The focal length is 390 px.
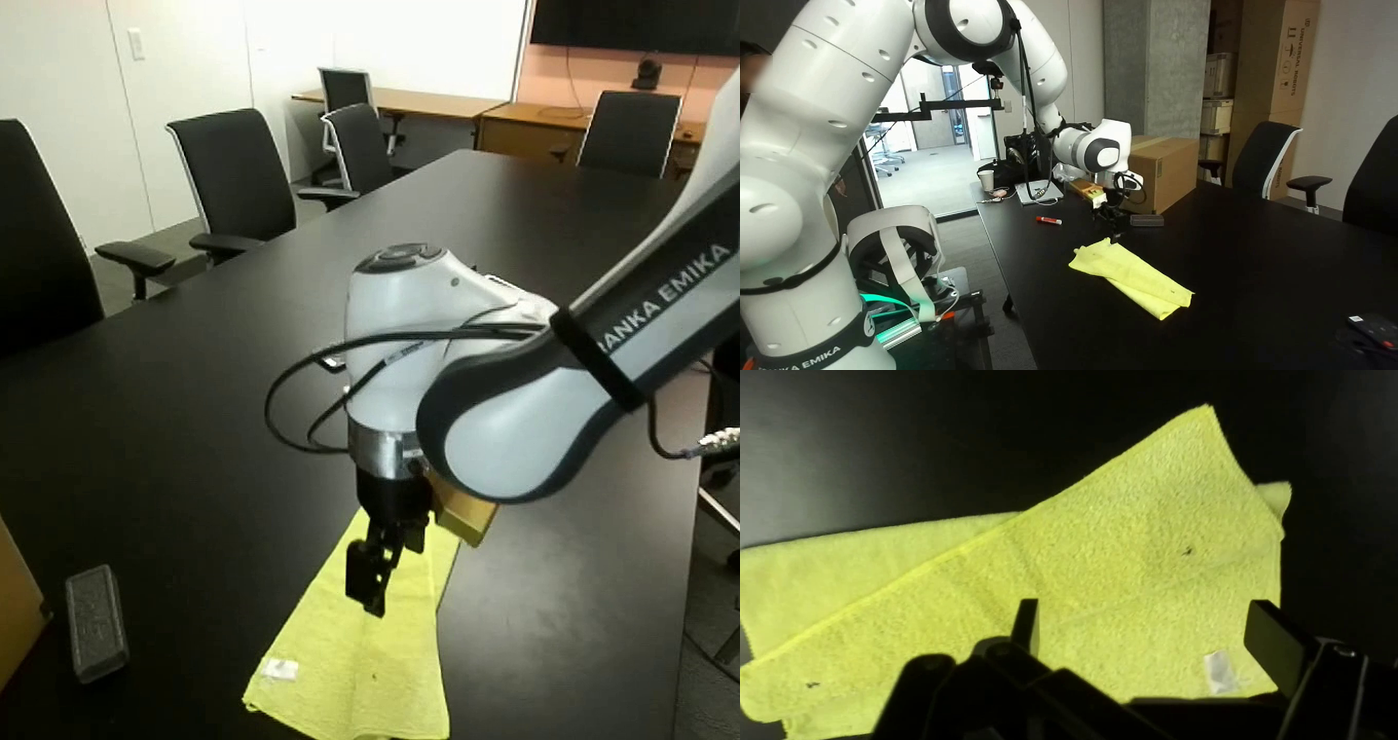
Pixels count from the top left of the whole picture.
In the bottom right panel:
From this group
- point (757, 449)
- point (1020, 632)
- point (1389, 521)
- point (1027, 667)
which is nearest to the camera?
point (1027, 667)

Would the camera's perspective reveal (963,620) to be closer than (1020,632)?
No

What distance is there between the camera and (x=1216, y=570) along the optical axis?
264 millimetres

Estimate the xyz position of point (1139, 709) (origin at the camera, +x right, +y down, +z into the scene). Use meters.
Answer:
(0.016, 0.036, 0.090)

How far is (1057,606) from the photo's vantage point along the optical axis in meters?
0.260

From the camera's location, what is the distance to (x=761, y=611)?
252mm

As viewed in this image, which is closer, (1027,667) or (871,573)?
(1027,667)

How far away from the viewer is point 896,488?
0.809 feet

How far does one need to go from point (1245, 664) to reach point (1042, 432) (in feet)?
0.709

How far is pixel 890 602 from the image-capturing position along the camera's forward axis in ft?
0.827

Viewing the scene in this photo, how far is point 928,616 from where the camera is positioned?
0.838 ft

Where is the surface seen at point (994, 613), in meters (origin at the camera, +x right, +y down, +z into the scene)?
(-0.050, 0.039, 0.258)

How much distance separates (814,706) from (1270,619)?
285 millimetres

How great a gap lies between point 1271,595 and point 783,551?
1.070 feet

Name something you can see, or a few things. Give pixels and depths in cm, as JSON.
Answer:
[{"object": "white tag", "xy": [1219, 672], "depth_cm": 28.1}, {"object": "towel", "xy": [1122, 546], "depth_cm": 25.6}]

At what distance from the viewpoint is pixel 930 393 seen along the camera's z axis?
0.235 metres

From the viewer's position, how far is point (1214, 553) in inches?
10.30

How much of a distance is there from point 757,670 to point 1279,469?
37.3cm
